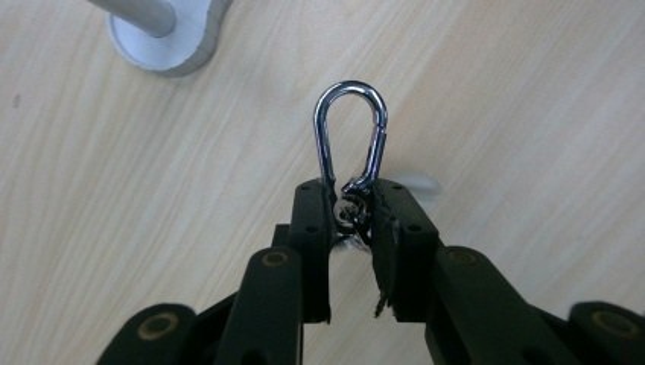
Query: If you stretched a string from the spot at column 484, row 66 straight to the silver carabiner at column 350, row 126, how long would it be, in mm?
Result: About 82 mm, straight-line.
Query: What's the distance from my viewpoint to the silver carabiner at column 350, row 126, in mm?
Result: About 194 mm.
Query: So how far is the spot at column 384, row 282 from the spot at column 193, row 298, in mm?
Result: They're about 170 mm apart.
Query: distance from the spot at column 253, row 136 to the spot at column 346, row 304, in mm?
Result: approx 120 mm
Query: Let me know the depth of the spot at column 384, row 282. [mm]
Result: Roughly 87 mm.
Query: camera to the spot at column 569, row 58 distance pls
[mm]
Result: The depth is 181 mm.
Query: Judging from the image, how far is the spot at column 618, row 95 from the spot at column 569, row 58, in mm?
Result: My estimate is 34 mm.
